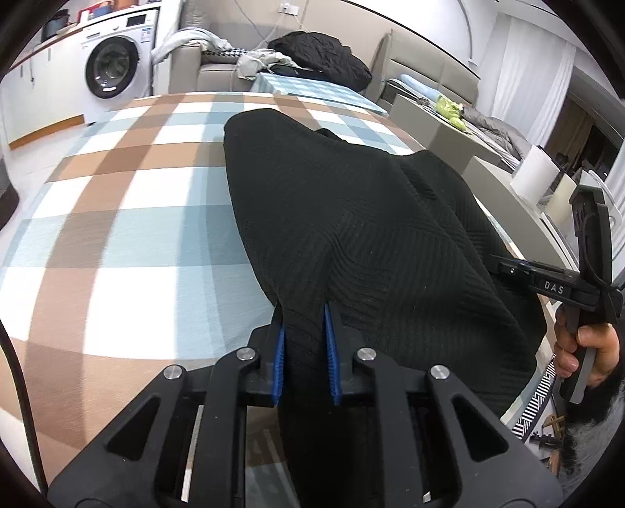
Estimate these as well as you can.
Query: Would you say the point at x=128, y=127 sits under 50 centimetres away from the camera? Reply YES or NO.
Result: YES
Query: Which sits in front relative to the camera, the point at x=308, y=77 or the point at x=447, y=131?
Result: point at x=447, y=131
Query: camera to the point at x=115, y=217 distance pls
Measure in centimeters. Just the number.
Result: 17.7
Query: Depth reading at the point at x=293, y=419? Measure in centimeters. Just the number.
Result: 10.0
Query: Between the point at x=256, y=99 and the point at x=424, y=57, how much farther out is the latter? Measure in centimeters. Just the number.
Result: 176.1
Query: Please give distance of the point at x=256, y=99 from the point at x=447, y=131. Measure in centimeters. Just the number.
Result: 80.6
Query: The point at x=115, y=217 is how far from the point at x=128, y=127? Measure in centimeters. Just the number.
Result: 25.0
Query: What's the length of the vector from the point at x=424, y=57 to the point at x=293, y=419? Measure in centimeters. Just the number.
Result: 387.0
